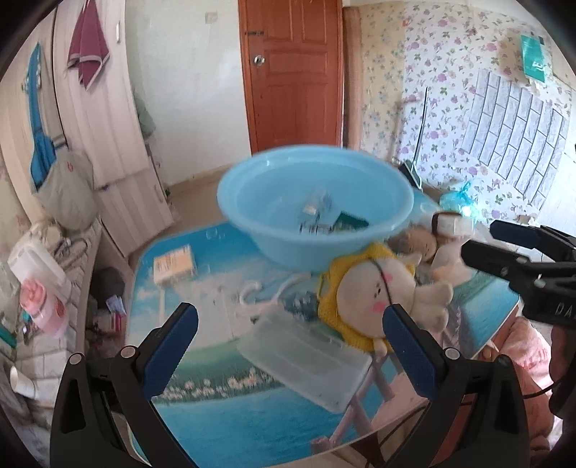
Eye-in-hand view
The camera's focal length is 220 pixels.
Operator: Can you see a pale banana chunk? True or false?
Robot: False
Operator: Please determine whether the surface at (341, 351) is closer to the camera than the blue basin near (317, 202). True or false?
Robot: True
Operator: Give the pixel coordinates of the table.
Robot: (223, 407)
Operator: Is the surface at (212, 354) more distant from the camera than 90 mm? True or false?
Robot: True
